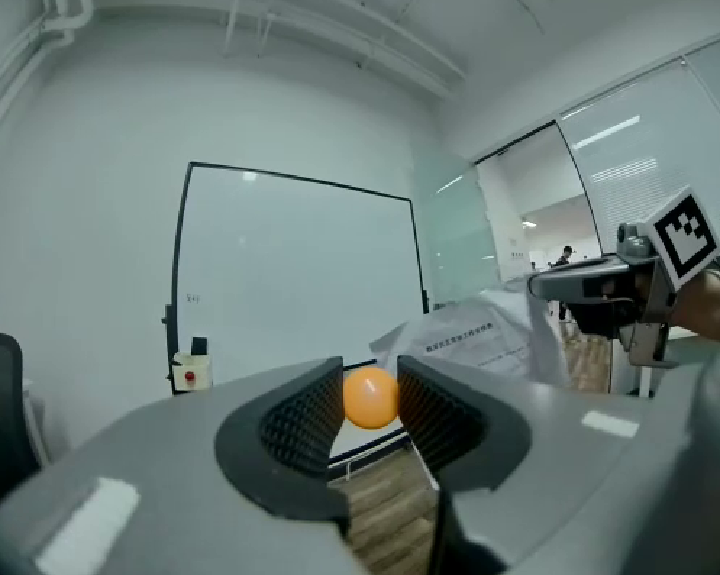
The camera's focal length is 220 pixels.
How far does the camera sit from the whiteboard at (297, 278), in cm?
91.6 cm

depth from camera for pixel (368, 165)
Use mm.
1578 mm

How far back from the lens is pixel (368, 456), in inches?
49.0 in

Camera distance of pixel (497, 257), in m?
1.842 m

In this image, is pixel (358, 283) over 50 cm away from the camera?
yes

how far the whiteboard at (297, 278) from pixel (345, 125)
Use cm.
142.2 cm

